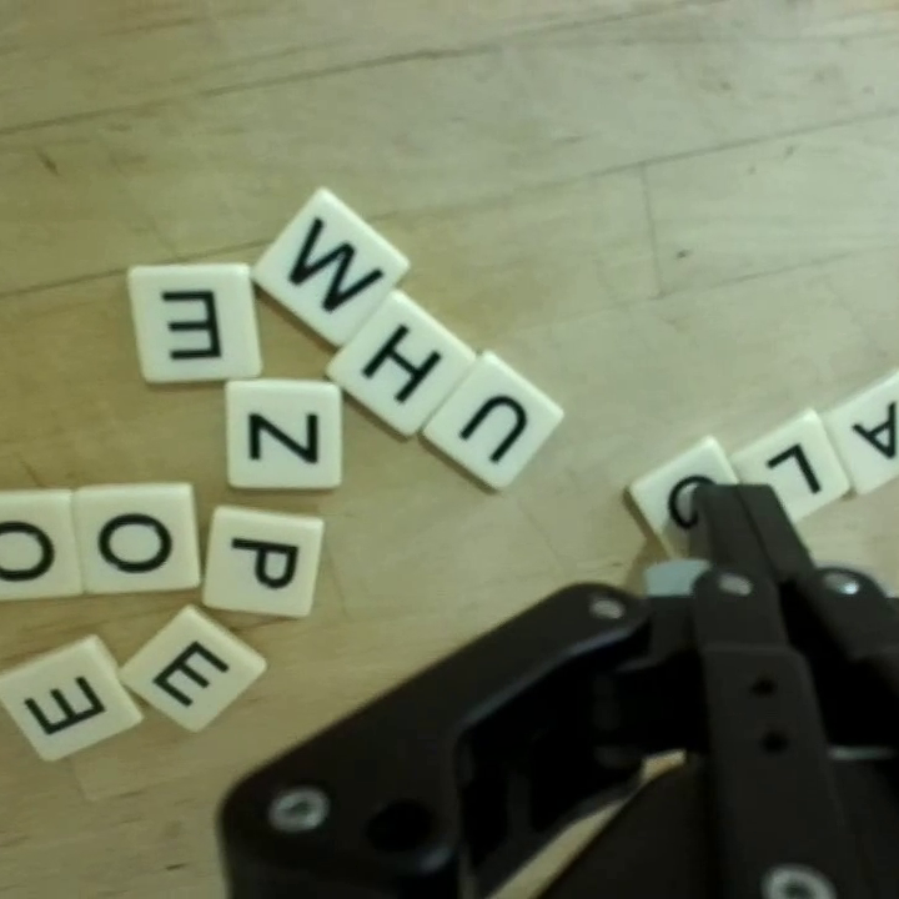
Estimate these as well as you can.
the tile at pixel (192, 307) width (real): 0.7 inches
